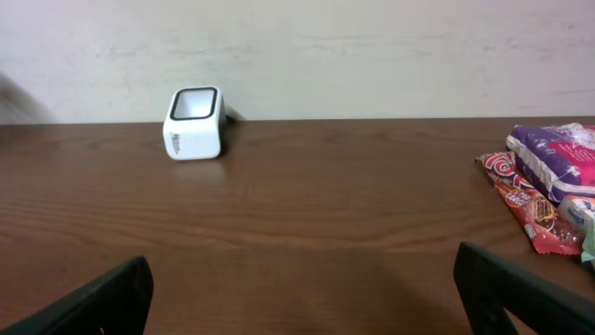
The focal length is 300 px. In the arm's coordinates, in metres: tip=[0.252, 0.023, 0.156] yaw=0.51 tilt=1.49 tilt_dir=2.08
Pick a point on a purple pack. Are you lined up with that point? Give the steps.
Purple pack: pixel (554, 149)
Going straight down, the gripper lands: below the picture
Gap right in the picture ≈ 0.301 m
Gap up in the picture ≈ 0.253 m
Picture right, in the arm's axes = (cos(yaw), sin(yaw)) = (cos(0.51), sin(0.51)) = (0.873, 0.488)
Picture up, in the arm's axes = (-sin(yaw), cos(yaw)) = (-0.488, 0.873)
Move = gap right × picture right + gap up × picture up = 0.301 × (0.873, 0.488) + 0.253 × (-0.488, 0.873) = (0.139, 0.368) m
Goal = tip + move = (0.252, 0.023) + (0.139, 0.368) = (0.391, 0.391) m
Length of the move = √(0.139² + 0.368²) = 0.393 m
Lined up (within 0.02 m)? 0.393 ≥ 0.02, so no
